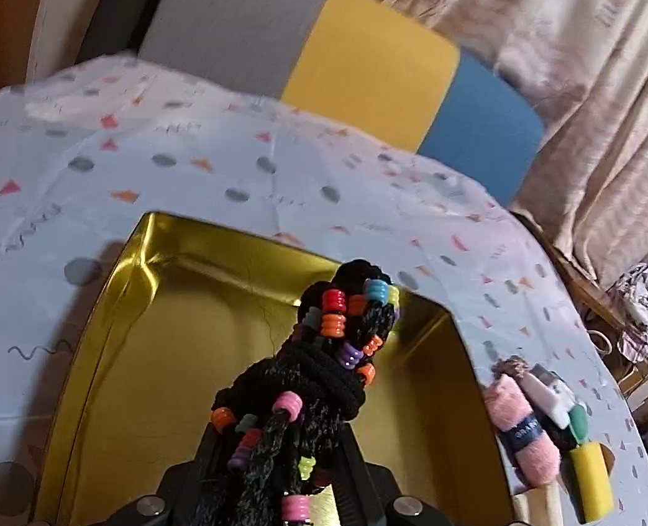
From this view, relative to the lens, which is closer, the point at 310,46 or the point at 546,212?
the point at 310,46

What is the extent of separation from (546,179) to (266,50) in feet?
3.373

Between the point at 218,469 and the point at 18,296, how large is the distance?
0.737 ft

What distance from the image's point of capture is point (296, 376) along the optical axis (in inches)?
4.37

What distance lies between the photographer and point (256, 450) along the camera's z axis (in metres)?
0.087

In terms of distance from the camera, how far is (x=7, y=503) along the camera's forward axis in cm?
11.4

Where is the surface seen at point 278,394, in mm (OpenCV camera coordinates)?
(-13, 39, 107)

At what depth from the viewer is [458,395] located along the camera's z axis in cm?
29.4

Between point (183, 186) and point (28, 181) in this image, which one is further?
point (183, 186)

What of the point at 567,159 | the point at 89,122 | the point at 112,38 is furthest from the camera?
the point at 567,159

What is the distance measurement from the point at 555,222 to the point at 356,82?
850 mm

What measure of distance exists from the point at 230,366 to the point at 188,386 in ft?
0.118

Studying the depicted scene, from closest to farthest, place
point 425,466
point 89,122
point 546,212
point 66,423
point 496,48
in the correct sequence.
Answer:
point 66,423 → point 425,466 → point 89,122 → point 496,48 → point 546,212

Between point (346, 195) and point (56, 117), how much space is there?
1.481 ft

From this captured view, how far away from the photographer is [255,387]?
111 mm

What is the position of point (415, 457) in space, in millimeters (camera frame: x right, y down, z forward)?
(75, 148, 264)

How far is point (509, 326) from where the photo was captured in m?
0.547

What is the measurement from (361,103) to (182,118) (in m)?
0.564

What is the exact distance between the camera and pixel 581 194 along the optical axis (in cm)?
114.1

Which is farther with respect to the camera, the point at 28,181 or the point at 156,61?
the point at 156,61

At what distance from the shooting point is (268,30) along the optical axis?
0.813 m

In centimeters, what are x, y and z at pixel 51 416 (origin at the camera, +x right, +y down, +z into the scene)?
(-15.6, 8.3, 16.4)

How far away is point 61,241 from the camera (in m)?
0.260
